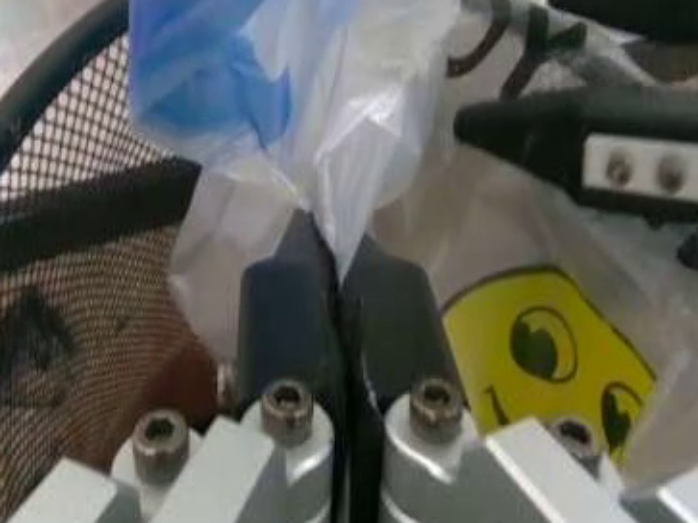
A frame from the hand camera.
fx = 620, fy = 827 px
The distance from the camera to the spot at pixel (272,370) is 10 cm.
The distance from the camera to the spot at pixel (264,516) is 8 cm.
The distance from the camera to the spot at pixel (175,516) is 7 cm.
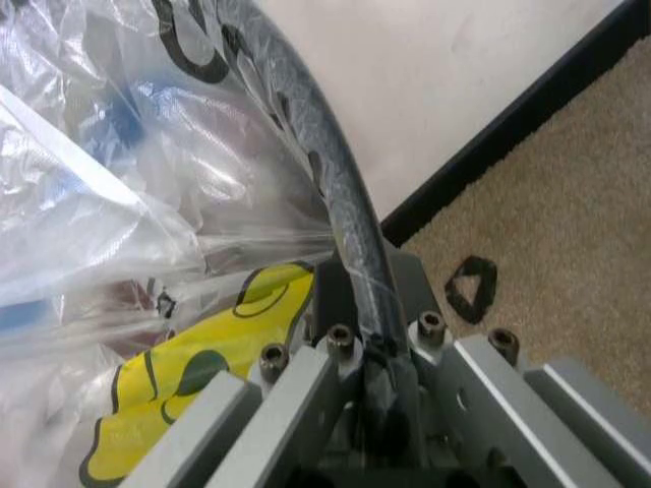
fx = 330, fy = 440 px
The distance from the camera to the spot at pixel (367,138) is 41 cm.
The distance from the camera to the spot at pixel (411,21) is 34 cm.
The distance from the camera to the spot at pixel (536,230) is 39 cm.
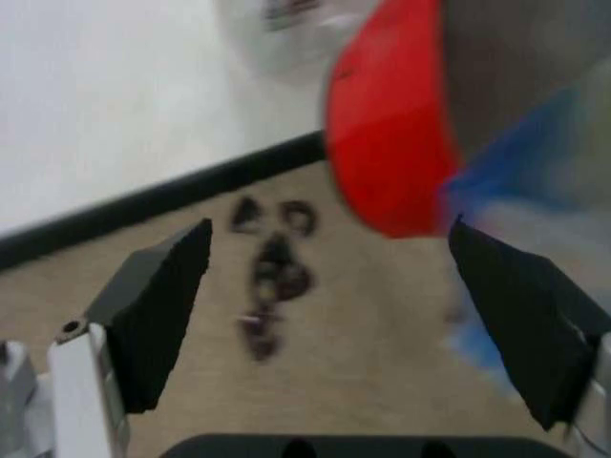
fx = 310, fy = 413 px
The distance from the camera to the spot at pixel (312,308) is 47 cm.
The distance from the camera to the spot at pixel (136,84) is 38 cm.
The distance from the camera to the spot at pixel (350,350) is 45 cm.
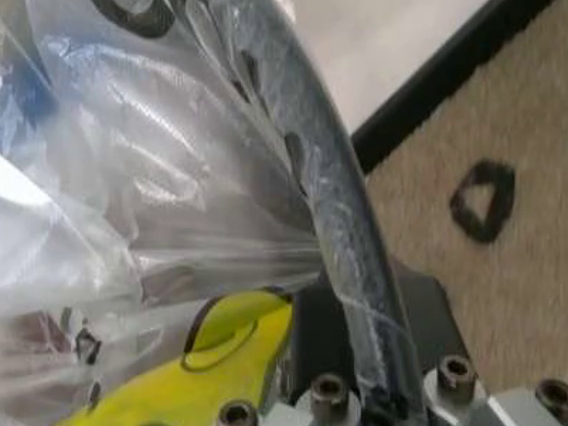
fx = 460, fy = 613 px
The distance from the camera to the spot at pixel (529,33) is 47 cm.
The distance from the camera to the spot at pixel (499,292) is 40 cm.
The distance from the camera to the spot at pixel (393,96) is 49 cm.
